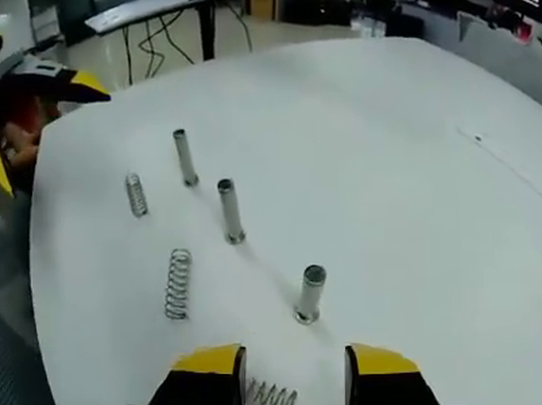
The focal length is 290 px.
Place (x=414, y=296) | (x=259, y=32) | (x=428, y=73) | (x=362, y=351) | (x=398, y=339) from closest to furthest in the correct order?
1. (x=362, y=351)
2. (x=398, y=339)
3. (x=414, y=296)
4. (x=428, y=73)
5. (x=259, y=32)

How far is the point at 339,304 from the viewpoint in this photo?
18.7 centimetres

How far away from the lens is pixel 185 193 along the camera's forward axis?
273mm

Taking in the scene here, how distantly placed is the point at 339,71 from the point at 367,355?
1.782ft

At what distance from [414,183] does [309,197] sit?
120 millimetres

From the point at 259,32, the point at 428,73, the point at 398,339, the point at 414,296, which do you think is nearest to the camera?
the point at 398,339

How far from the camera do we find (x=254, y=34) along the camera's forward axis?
321.5 centimetres

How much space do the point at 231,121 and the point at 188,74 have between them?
0.24 m

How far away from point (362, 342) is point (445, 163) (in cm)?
25.7

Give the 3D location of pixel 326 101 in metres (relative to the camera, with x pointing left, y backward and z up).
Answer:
(-0.084, -0.413, 0.156)

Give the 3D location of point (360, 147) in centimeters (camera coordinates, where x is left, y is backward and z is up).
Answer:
(-10.6, -32.5, 6.7)

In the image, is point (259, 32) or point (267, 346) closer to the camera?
point (267, 346)

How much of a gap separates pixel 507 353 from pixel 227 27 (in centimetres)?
408.7

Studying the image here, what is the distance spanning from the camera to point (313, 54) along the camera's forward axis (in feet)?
1.96

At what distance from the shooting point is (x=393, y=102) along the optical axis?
424 mm

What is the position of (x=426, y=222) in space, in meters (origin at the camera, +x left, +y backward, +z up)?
(-0.146, -0.240, -0.017)

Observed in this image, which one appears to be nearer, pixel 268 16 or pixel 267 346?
pixel 267 346

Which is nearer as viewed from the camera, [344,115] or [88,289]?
[88,289]

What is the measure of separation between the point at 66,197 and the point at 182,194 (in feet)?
0.52

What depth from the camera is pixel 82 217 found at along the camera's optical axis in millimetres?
254

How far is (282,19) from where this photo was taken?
3.74 metres

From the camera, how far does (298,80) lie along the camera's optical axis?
1.562 feet

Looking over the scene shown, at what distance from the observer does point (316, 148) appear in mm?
321
